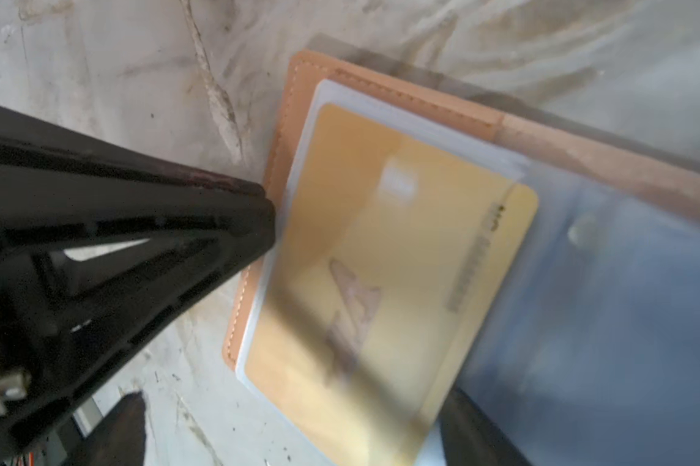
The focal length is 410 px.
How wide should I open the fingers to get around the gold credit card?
approximately 5.6 cm
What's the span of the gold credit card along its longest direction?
approximately 8.6 cm
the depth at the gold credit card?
approximately 9.7 cm
